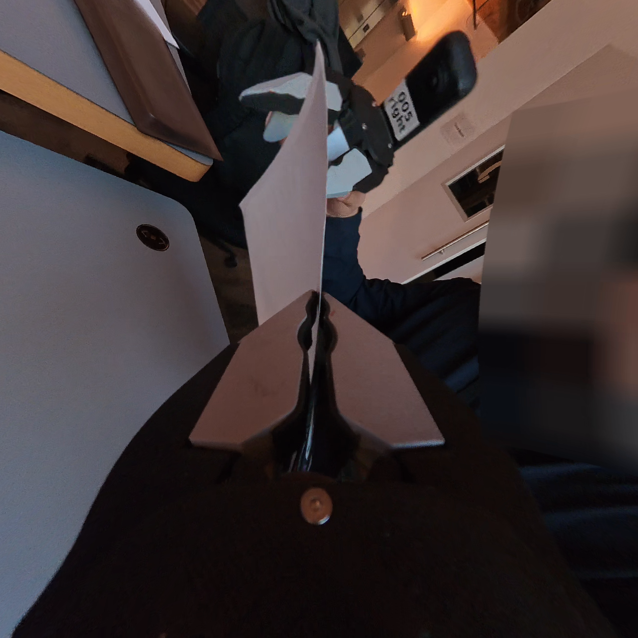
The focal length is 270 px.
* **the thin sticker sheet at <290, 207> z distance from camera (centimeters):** 15.1
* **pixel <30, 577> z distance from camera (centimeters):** 14.7
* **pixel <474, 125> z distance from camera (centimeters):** 224.9
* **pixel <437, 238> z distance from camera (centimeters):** 227.2
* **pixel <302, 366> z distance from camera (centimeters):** 8.6
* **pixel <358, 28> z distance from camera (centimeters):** 486.1
